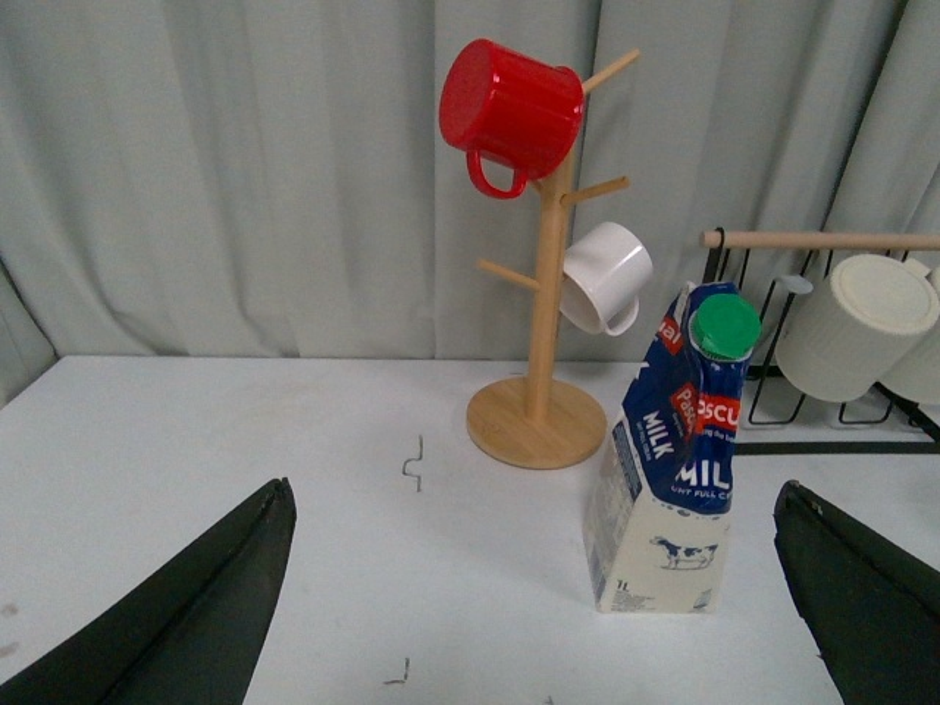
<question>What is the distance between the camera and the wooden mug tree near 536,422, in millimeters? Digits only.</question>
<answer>518</answer>
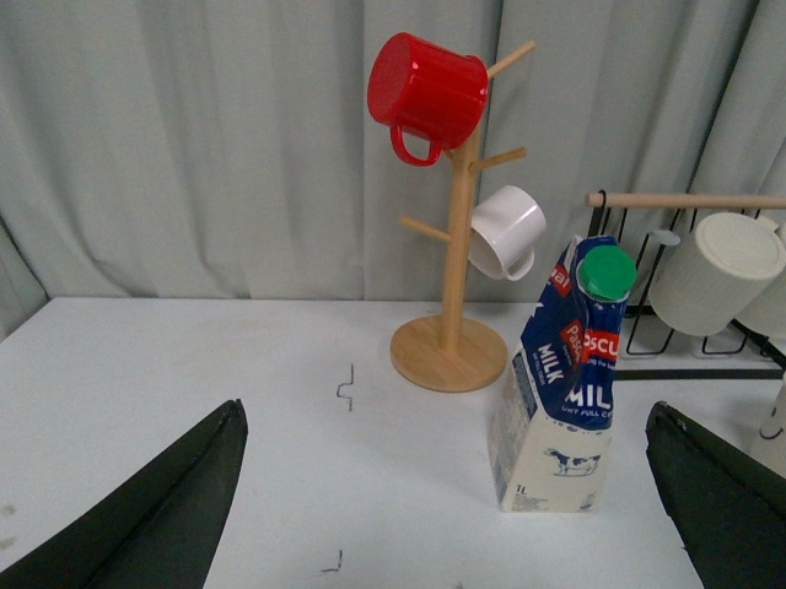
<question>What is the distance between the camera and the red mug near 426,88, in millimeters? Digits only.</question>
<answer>343</answer>
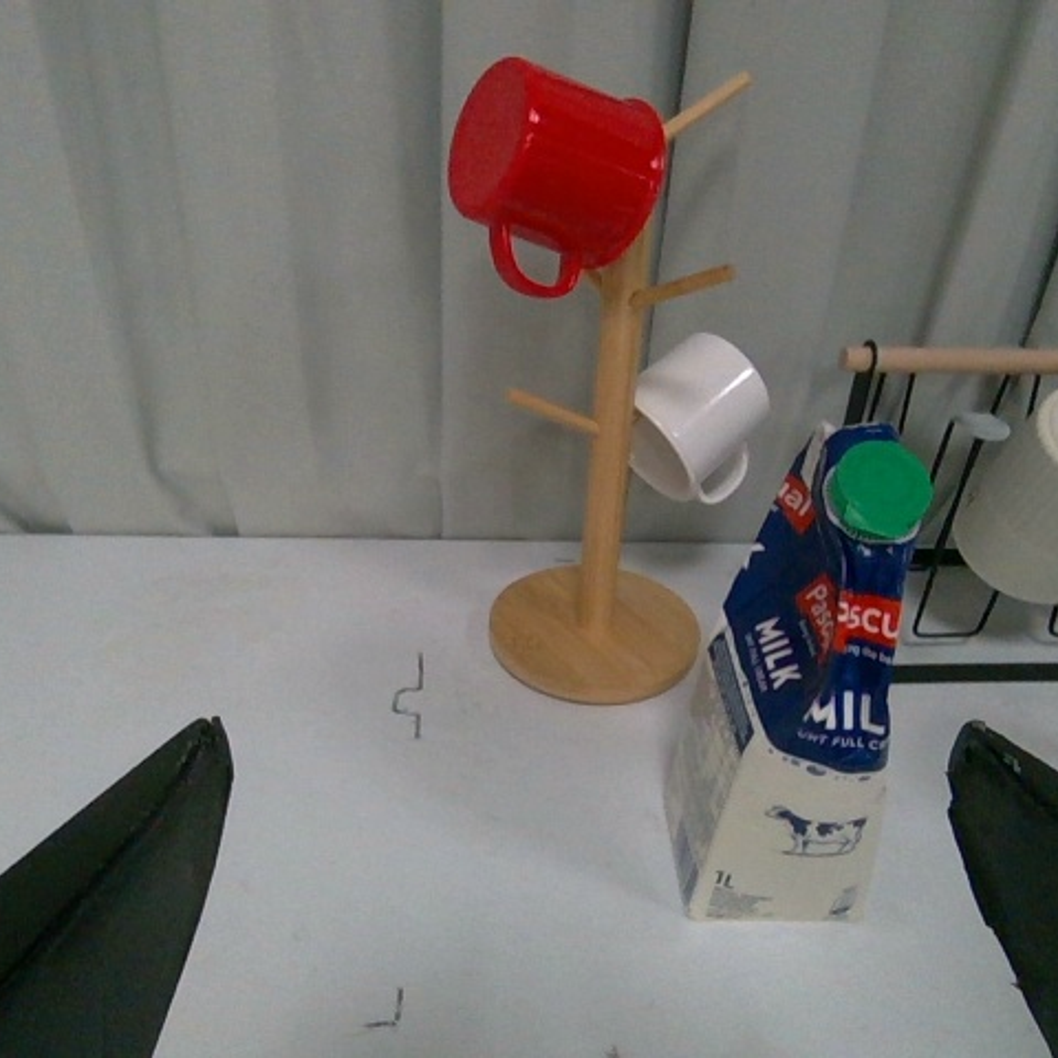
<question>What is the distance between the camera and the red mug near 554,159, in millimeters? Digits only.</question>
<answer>342</answer>
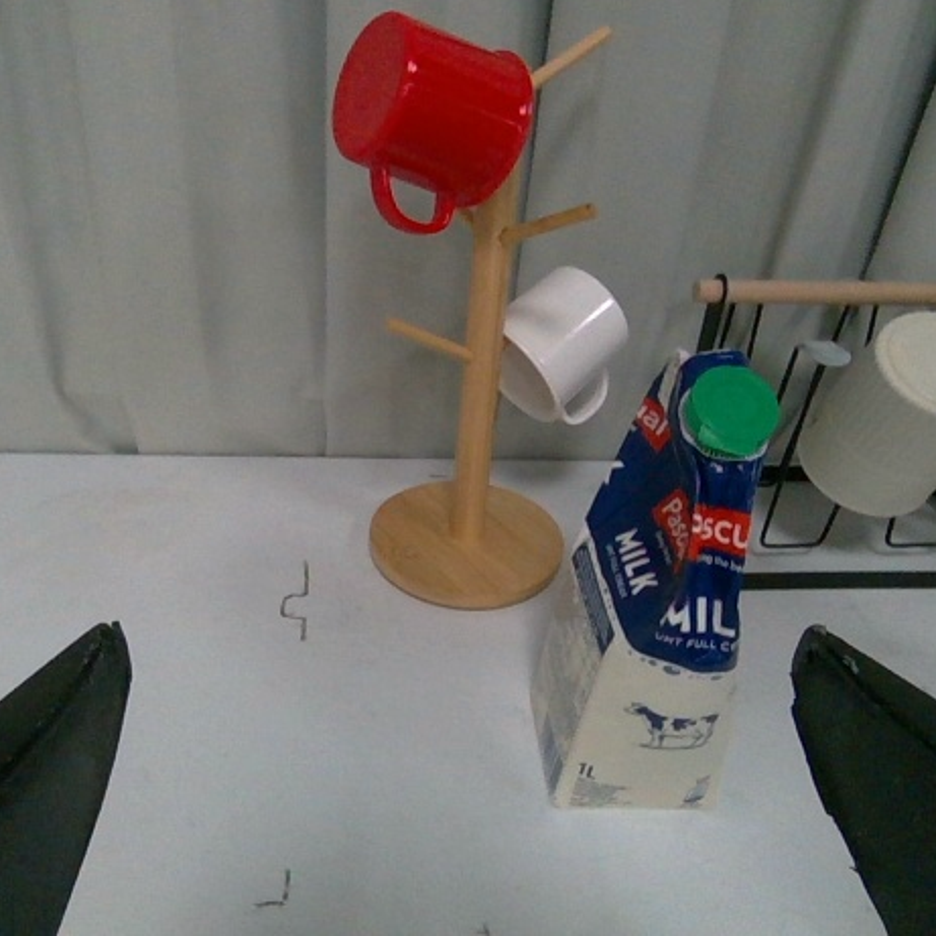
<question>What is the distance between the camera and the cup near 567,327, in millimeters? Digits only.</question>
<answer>457</answer>
